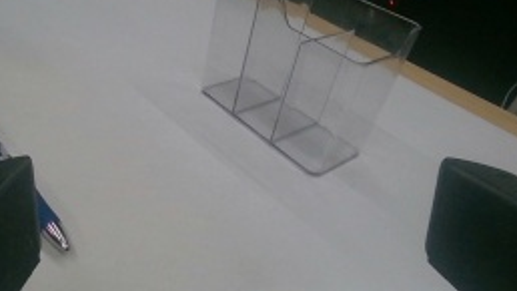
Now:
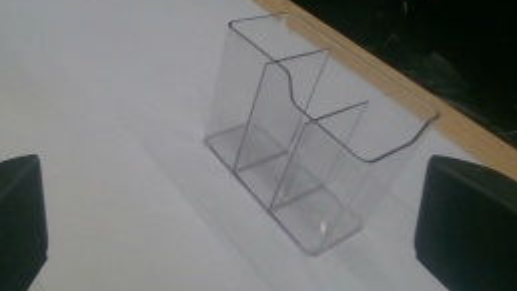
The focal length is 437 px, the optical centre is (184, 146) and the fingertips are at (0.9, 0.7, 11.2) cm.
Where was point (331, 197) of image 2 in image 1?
[326, 132]
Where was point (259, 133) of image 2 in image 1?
[252, 84]
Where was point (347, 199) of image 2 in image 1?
[341, 133]
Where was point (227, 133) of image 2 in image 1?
[223, 84]
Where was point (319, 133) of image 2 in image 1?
[316, 50]
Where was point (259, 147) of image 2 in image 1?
[254, 95]
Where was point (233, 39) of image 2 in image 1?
out of view
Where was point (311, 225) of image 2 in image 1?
[311, 152]
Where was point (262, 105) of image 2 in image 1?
[257, 41]
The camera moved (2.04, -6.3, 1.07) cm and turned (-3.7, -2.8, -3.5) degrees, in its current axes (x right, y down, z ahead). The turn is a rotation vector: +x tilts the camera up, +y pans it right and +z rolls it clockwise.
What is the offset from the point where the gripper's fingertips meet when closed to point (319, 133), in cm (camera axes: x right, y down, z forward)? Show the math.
Same point in image 1: (316, 50)
Lens distortion: small
Without the rotation = (316, 50) rotated by (3.7, 2.8, 3.5) degrees = (349, 27)
Parallax in y = 27 - 133 = -106 px
Pixels from centre = 27 - 146 = -119 px
Depth = (focal length · move down - pixels from centre · move ahead) / parallax = (437 · (-6.3) - (-119) · 1.07) / (-106) = (-2753.1 - (-127.33)) / (-106) = -2625.77 / (-106) = 24.8 cm
Right of the camera = (x - centre x) · depth / focal length = (319 - 184) · 24.8 / 437 = 7.7 cm
Down from the camera = (y - centre y) · depth / focal length = (133 - 146) · 24.8 / 437 = -0.7 cm
Offset = (right, down, depth) - fingertips = (7.7, -0.7, 24.8) - (0.9, 0.7, 11.2) = (6.8, -1.4, 13.6) cm
If I closed now, would that point be between the fingertips? no
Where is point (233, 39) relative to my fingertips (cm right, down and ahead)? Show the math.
Same point in image 1: out of view, so can't triangulate
Depth ≈ 27.6 cm
Right of the camera = (x - centre x) · depth / focal length = (233 - 184) · 27.6 / 437 = 3.1 cm
Down from the camera = (y - centre y) · depth / focal length = (39 - 146) · 27.6 / 437 = -6.8 cm
Offset = (right, down, depth) - fingertips = (3.1, -6.8, 27.6) - (0.9, 0.7, 11.2) = (2.2, -7.5, 16.4) cm
If I closed now, would that point be between the fingertips? no
